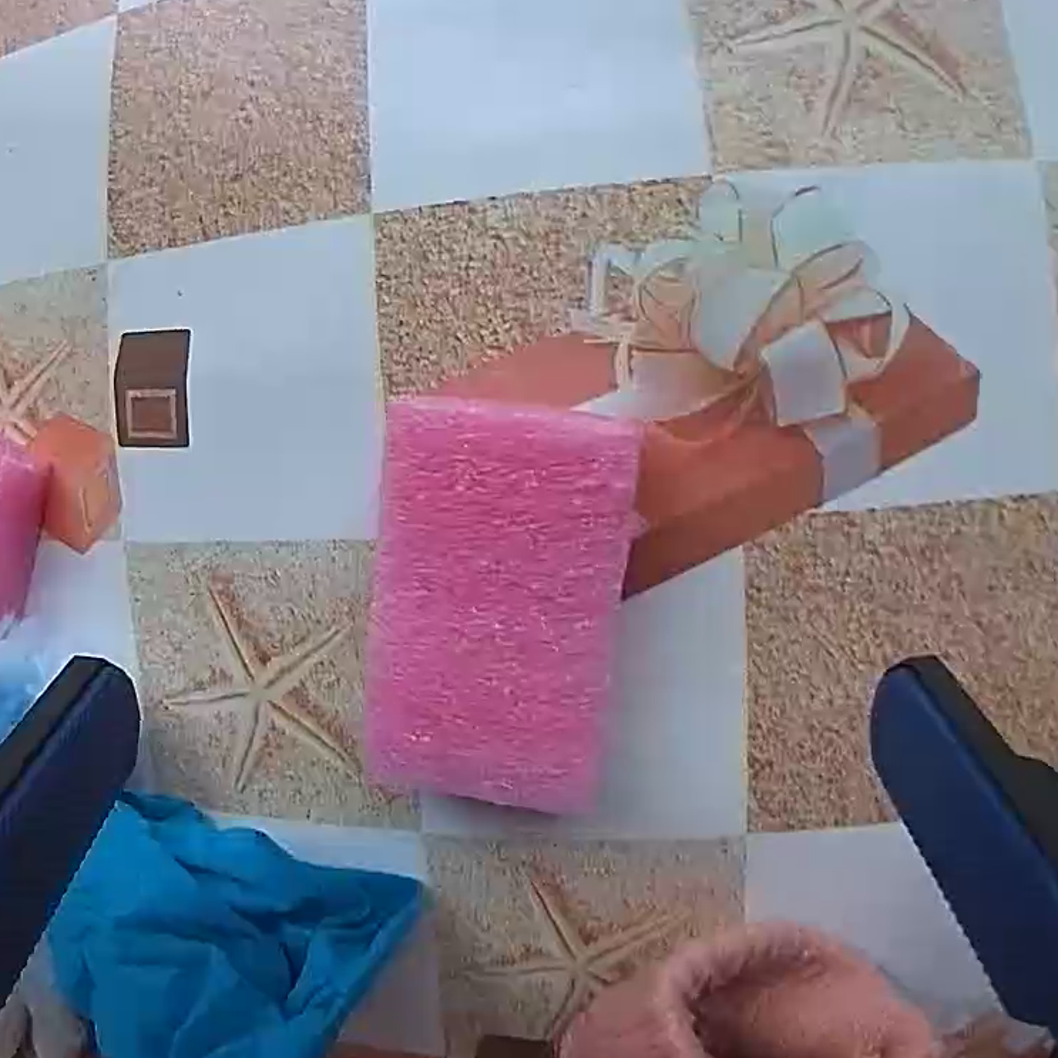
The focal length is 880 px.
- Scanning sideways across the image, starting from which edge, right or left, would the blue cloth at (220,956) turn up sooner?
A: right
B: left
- B: left
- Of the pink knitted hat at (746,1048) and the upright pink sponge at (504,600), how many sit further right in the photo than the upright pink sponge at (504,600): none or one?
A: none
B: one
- B: one
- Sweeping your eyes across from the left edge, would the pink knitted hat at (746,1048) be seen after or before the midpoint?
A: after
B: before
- A: after
